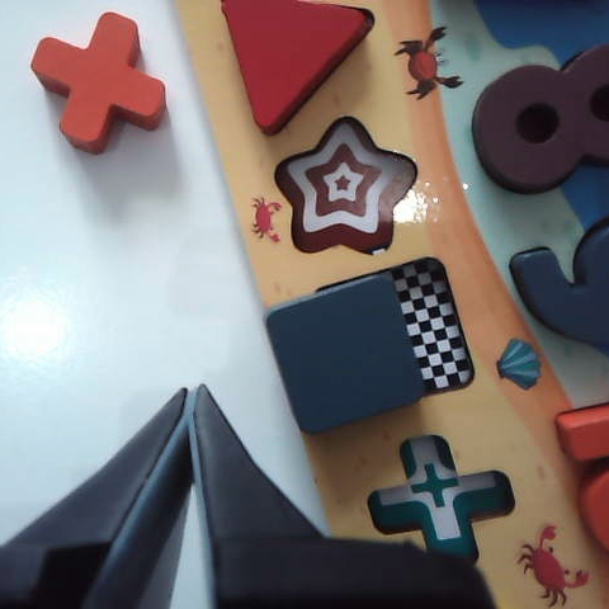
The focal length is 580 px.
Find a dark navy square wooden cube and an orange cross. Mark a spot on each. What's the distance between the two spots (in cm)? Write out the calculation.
Dark navy square wooden cube: pixel (339, 339), depth ~ 14.1 cm
Orange cross: pixel (99, 81), depth ~ 15.1 cm
Difference in the image plane ~ 9.0 cm
Depth difference = 15.1 - 14.1 = 1.0 cm
Total distance = sqrt(difference in the image plane**2 + depth difference**2) = sqrt(9.0**2 + 1.0**2) = 9.1 cm
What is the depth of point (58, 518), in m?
0.07
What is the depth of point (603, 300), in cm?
13.0
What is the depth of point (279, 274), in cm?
15.3
